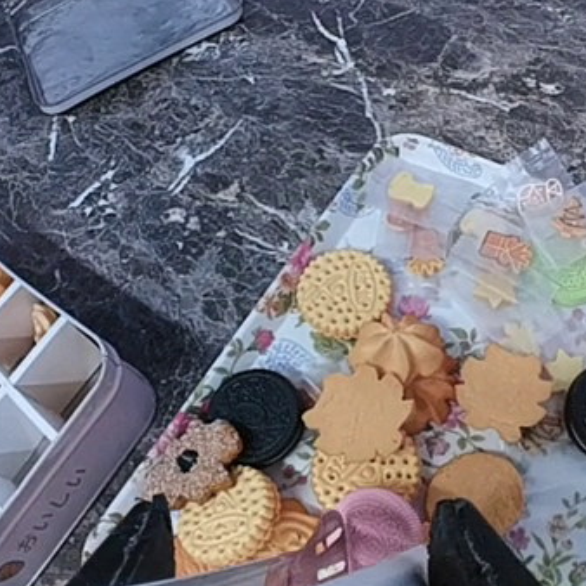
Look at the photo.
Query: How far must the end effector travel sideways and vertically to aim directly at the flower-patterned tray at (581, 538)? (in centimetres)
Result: 11.8cm right, then 12.7cm down
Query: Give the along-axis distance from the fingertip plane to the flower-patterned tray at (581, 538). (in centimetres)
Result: 7.0cm
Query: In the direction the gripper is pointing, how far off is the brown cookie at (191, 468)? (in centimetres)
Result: 10.5cm
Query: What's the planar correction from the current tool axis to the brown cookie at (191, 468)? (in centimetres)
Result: 4.9cm left, then 11.1cm down
